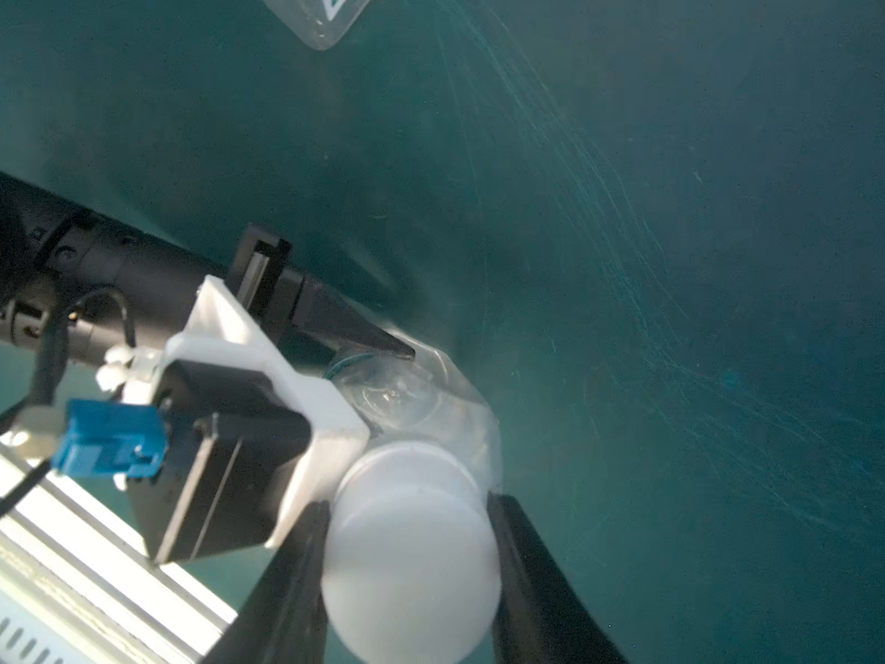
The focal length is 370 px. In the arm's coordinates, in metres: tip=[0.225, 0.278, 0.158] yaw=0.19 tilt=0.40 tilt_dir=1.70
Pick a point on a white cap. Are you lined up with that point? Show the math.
White cap: at (411, 584)
Where the gripper would land: (397, 524)
Offset right in the picture ≈ 0.002 m
Offset up in the picture ≈ -0.004 m
Picture right, in the arm's axes = (cos(yaw), sin(yaw)) = (cos(0.19), sin(0.19)) = (0.982, 0.189)
Picture up, in the arm's axes = (-sin(yaw), cos(yaw)) = (-0.189, 0.982)
Move = offset right * picture right + offset up * picture up = 0.002 * (0.982, 0.189) + (-0.004) * (-0.189, 0.982) = (0.003, -0.004) m
Target = tip + move = (0.225, 0.278) + (0.003, -0.004) = (0.228, 0.274) m
Distance to move = sqrt(0.003^2 + (-0.004)^2) = 0.005 m
Lined up (within 0.02 m)? 0.005 < 0.02, so yes
